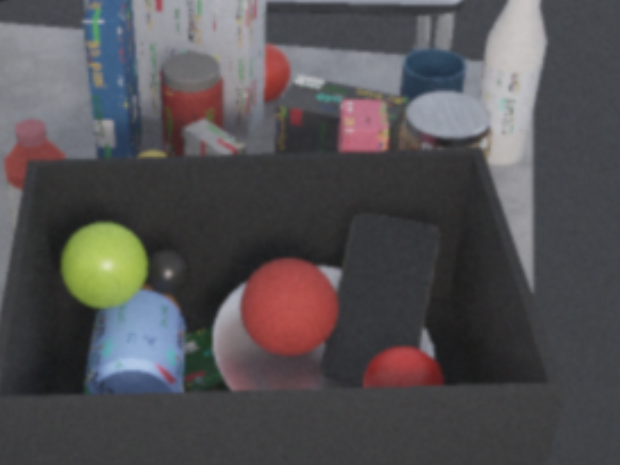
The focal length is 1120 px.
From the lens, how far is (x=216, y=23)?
1.256m

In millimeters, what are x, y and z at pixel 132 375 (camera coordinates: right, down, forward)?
(-136, 109, 849)

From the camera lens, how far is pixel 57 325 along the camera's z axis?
41.69 inches

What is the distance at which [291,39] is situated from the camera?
288.8 cm

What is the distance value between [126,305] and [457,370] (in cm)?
31.2

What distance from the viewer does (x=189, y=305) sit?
42.89 inches

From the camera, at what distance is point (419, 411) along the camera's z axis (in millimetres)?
783

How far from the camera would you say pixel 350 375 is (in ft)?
3.047

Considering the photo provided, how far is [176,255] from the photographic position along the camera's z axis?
37.51 inches

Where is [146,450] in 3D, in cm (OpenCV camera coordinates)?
(-11.7, 15.5, 78.6)

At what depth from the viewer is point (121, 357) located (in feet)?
2.796

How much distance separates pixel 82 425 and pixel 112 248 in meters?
0.177

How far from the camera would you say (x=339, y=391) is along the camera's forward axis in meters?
0.774

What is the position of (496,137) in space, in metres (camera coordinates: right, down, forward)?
(0.203, -0.103, 1.282)
